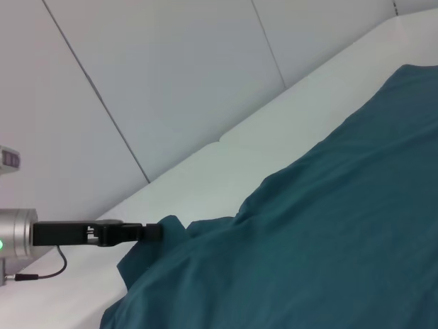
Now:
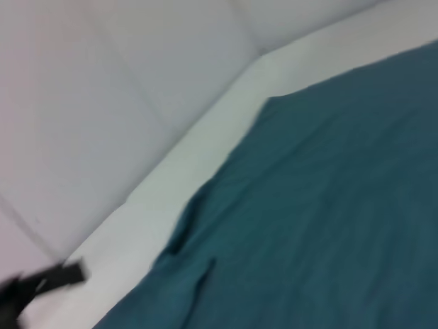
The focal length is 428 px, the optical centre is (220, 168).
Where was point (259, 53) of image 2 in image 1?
[393, 12]
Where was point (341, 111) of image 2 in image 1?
out of view
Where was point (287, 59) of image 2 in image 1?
[429, 26]
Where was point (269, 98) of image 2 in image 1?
[405, 66]
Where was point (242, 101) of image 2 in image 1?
[367, 62]
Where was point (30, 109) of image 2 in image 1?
[149, 24]
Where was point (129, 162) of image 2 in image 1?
[229, 101]
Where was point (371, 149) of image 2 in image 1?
out of view
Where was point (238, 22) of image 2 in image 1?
out of view
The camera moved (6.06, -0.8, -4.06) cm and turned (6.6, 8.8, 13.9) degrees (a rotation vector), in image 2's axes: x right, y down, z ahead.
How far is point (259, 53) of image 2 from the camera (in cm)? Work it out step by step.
In image 1: (393, 12)
Lens distortion: small
Without the rotation = (393, 12) rotated by (-6.6, -8.8, -13.9) degrees = (283, 44)
Disparity in x = 283 - 259 = 24 px
Pixels from centre = 283 - 220 = 63 px
Depth = (focal length · move right - pixels from centre · move ahead) / disparity = (428 · 6.06 - 63 · (-4.06)) / 24 = (2593.68 - (-255.78)) / 24 = 2849.46 / 24 = 118.7 cm
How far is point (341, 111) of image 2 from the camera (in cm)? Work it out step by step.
In image 1: out of view, so can't triangulate
Depth ≈ 61.5 cm
